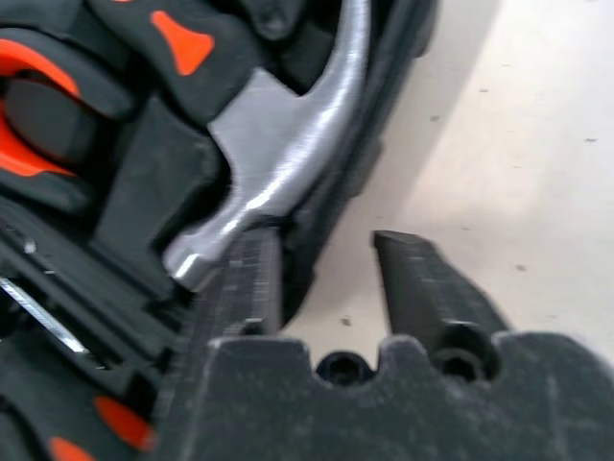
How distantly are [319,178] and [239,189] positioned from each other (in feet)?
0.074

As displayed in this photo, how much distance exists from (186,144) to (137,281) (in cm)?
4.6

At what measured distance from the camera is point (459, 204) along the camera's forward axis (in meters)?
0.115

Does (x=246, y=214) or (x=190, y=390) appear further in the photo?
(x=246, y=214)

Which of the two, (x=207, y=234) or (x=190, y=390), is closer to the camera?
(x=190, y=390)

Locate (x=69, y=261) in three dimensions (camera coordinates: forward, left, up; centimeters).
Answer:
(12.0, 7.5, -1.2)

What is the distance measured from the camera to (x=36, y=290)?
13.1 cm

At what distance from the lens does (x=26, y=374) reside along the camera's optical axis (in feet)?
0.418

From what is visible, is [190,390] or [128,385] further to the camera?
[128,385]

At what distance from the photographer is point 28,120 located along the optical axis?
128 mm

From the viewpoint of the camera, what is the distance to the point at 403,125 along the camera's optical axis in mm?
119

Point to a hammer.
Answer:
[287,155]

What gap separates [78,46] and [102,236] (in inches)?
2.37

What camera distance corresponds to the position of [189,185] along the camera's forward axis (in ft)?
0.367

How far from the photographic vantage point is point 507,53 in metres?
0.112

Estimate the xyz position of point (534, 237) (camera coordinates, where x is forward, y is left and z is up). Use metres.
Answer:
(0.110, -0.069, -0.003)

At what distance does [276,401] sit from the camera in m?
0.049
